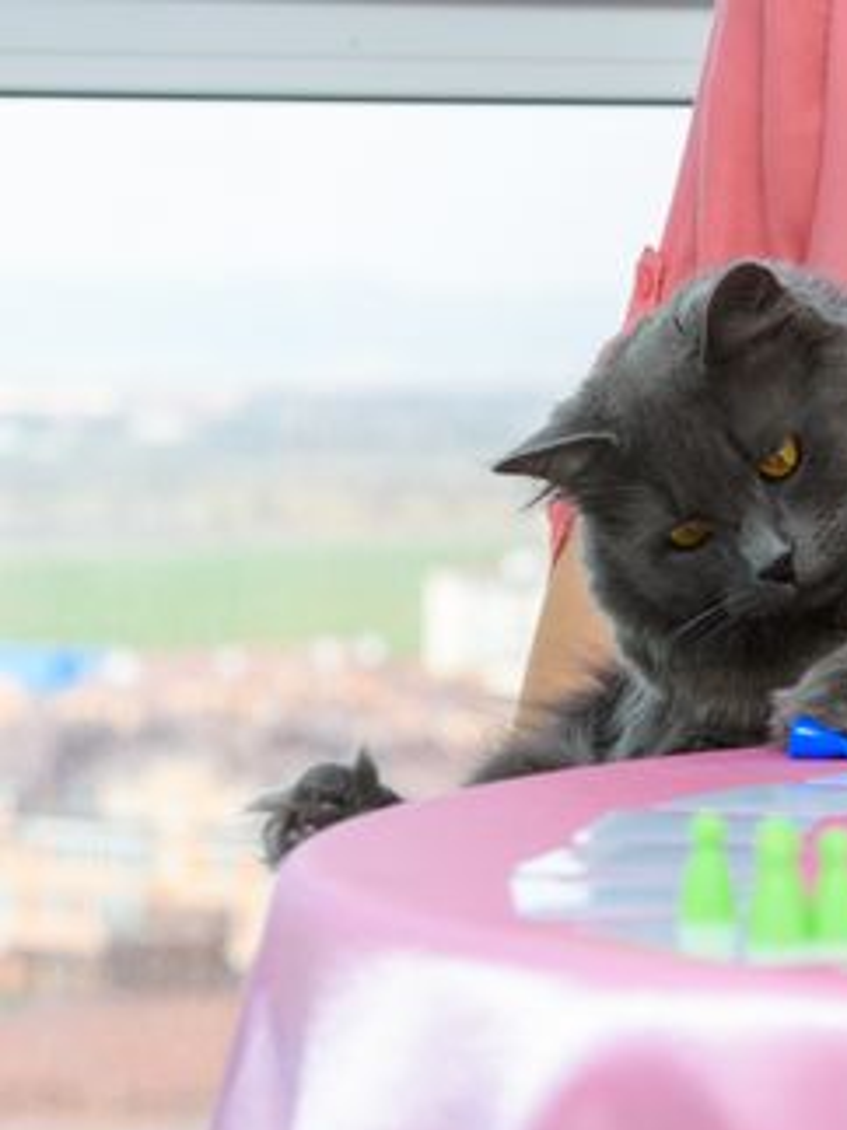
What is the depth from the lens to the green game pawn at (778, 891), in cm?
110.5
